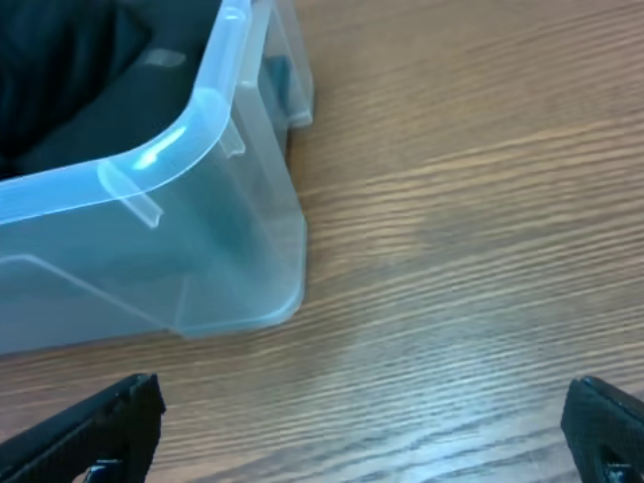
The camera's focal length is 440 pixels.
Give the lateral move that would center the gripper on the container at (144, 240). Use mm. Left: 81 mm
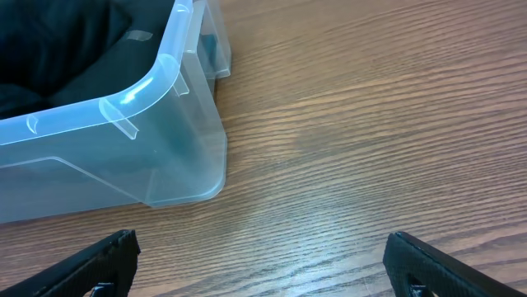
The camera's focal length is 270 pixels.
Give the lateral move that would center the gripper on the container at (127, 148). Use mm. Left: 81 mm
